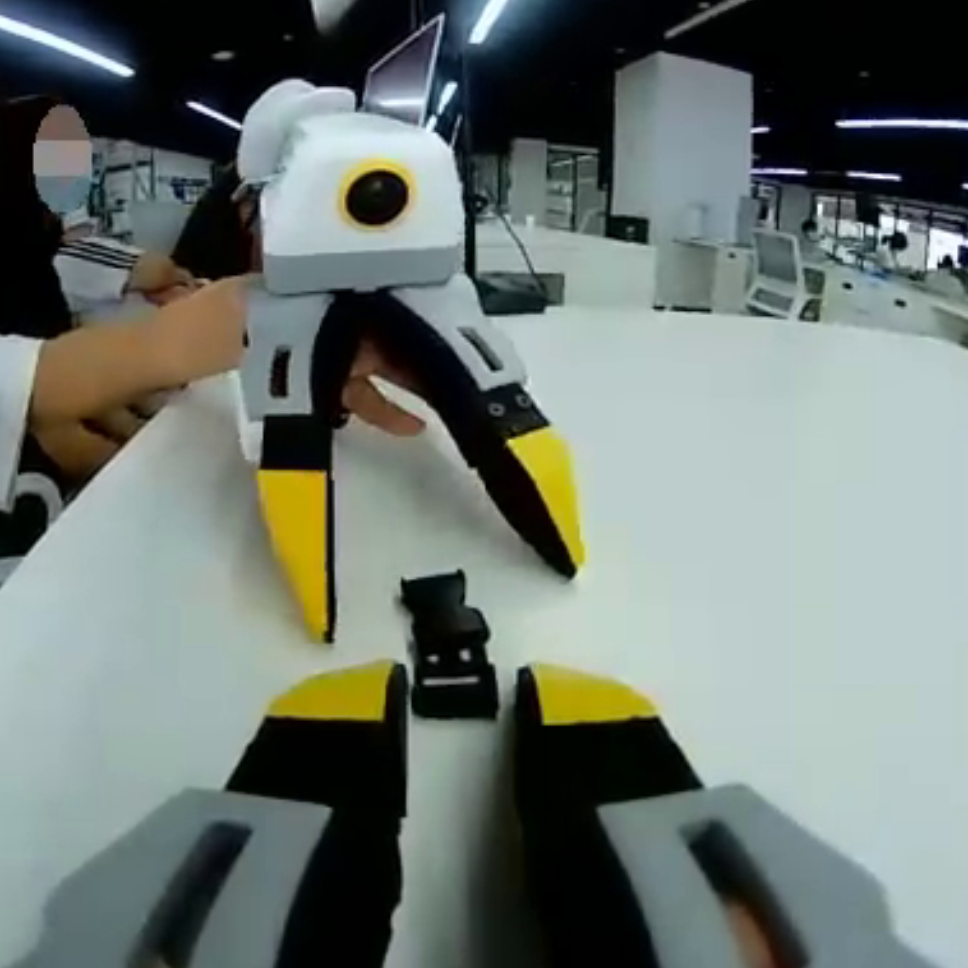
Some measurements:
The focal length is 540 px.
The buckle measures 19 millimetres across.
